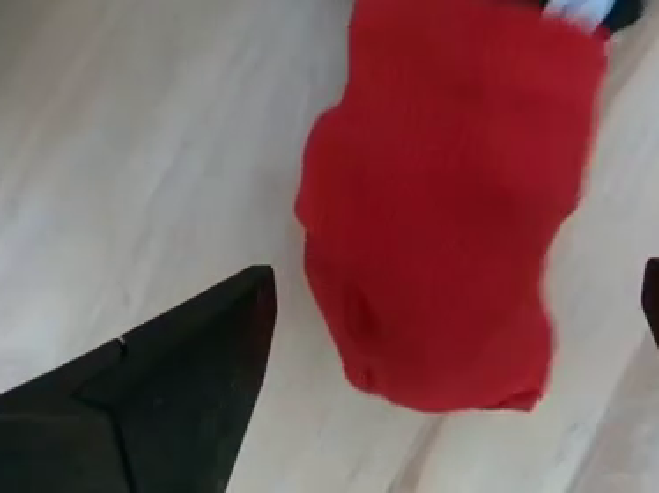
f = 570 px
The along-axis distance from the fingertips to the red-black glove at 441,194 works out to 0.7 centimeters.
